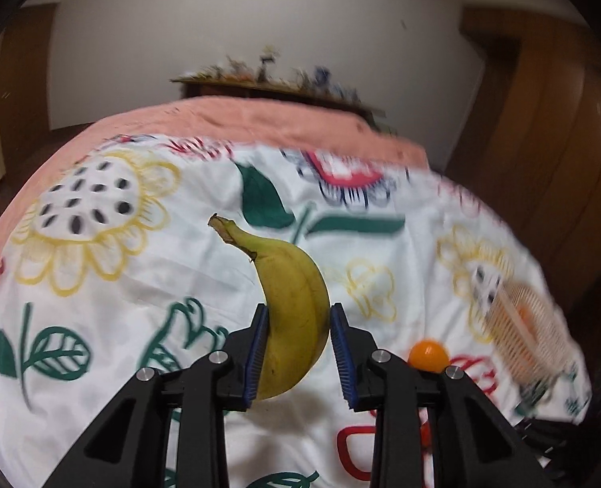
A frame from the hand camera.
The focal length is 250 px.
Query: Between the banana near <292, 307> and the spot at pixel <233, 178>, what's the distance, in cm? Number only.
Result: 25.7
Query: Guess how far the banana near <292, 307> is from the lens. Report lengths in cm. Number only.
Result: 11.2
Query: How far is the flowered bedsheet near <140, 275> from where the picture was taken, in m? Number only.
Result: 0.183
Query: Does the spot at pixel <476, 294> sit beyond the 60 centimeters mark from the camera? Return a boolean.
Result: false
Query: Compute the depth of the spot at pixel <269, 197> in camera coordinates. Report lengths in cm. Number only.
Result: 34.1
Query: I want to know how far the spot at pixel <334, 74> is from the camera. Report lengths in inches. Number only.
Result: 83.6
